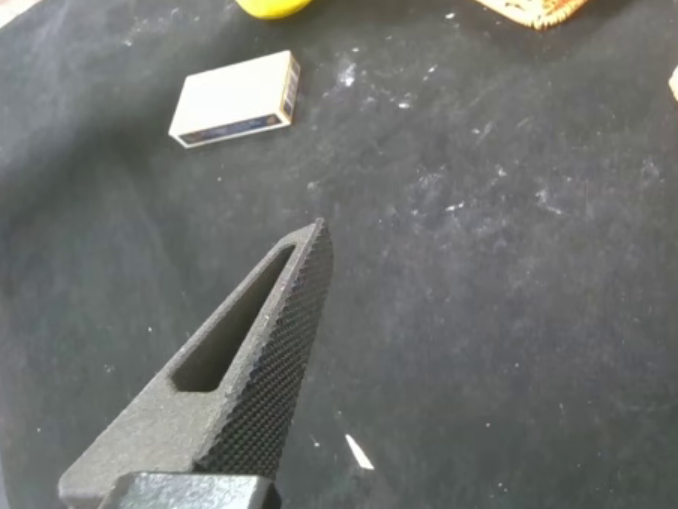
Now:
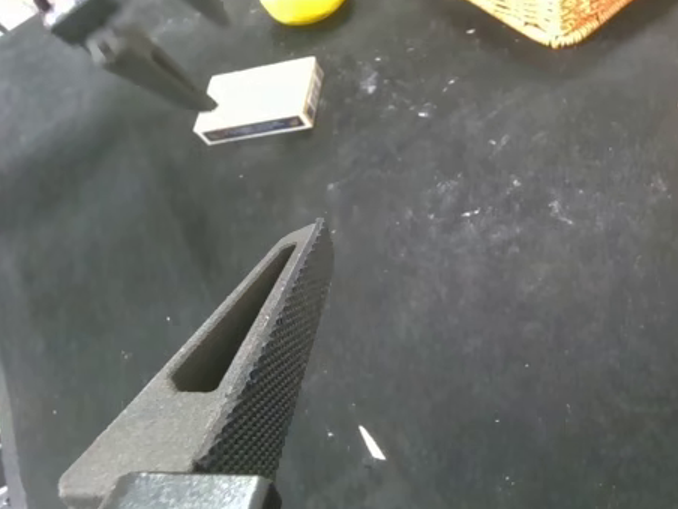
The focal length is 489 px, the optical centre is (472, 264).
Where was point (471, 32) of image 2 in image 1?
[450, 16]
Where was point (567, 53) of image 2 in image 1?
[551, 33]
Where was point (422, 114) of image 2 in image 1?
[402, 105]
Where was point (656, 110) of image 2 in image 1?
[645, 89]
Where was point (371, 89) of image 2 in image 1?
[349, 81]
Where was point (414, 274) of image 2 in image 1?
[398, 273]
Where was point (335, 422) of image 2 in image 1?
[321, 431]
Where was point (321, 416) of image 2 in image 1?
[307, 425]
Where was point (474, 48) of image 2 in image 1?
[454, 33]
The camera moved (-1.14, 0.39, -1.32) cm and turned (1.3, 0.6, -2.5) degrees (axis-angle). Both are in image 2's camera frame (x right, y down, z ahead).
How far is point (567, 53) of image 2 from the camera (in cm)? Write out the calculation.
Match in image 1: (551, 33)
Lens distortion: small
Without the rotation = (551, 33) rotated by (-1.3, -0.6, 2.5) degrees = (555, 50)
Disparity in x = 555 - 567 = -12 px
Pixels from centre = 555 - 472 = 83 px
Depth = (focal length · move right - pixels from centre · move ahead) / disparity = (489 · (-1.14) - 83 · (-1.32)) / (-12) = (-557.46 - (-109.56)) / (-12) = -447.9 / (-12) = 37.3 cm
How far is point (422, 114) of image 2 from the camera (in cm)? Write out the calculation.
Match in image 1: (402, 105)
Lens distortion: small
Without the rotation = (402, 105) rotated by (-1.3, -0.6, 2.5) degrees = (404, 114)
Disparity in x = 404 - 422 = -18 px
Pixels from centre = 404 - 472 = -68 px
Depth = (focal length · move right - pixels from centre · move ahead) / disparity = (489 · (-1.14) - (-68) · (-1.32)) / (-18) = (-557.46 - 89.76) / (-18) = -647.22 / (-18) = 36.0 cm
